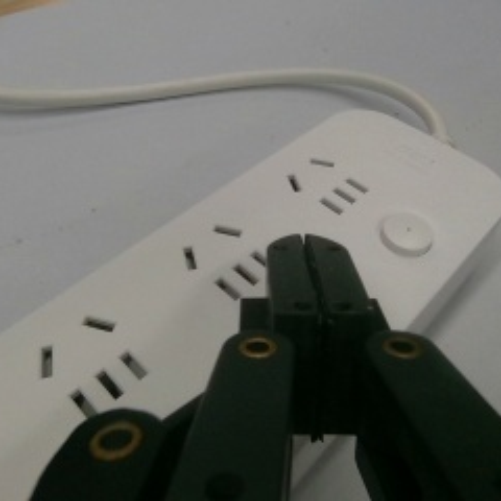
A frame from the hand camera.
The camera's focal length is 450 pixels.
Q: Counting sideways only, which of the round button located at (408, 230) or the white power strip sits farther from the left side of the frame?
A: The round button.
Q: Sliding the camera sideways to get the round button located at (408, 230) out of the shot quickest, which way should it move, right or left?
A: Left.
Q: If you slide a card upward over the picture from the bottom, which of the round button located at (408, 230) or the white power strip disappears later?
A: The round button.
Q: If a level laser beam moves upward across the image from its bottom, which of the round button located at (408, 230) or the white power strip does it cross first?
A: The white power strip.
